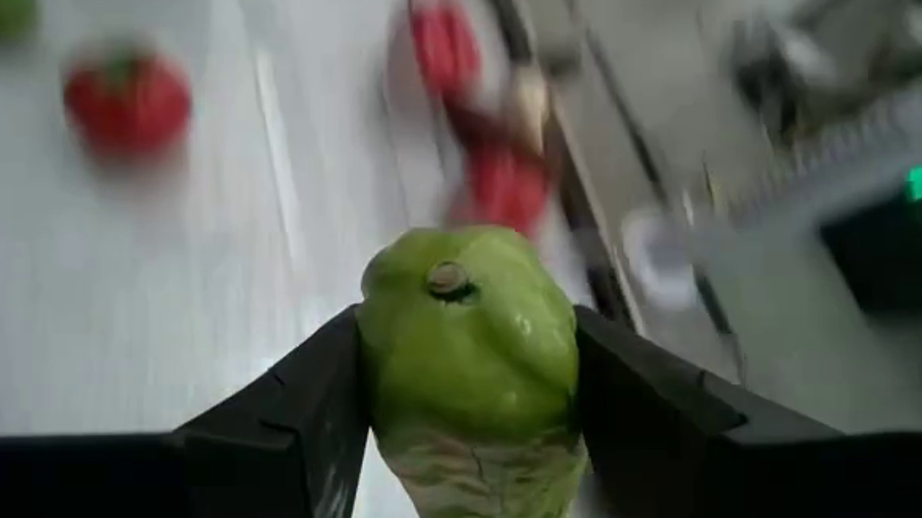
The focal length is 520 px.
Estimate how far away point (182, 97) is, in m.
0.317
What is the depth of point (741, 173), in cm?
229.0
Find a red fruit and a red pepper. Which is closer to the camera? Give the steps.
Red fruit: at (124, 89), depth ~ 28.9 cm
Red pepper: at (439, 24), depth ~ 39.2 cm
Depths: 28.9 < 39.2
Closer to the camera: red fruit
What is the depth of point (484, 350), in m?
0.082
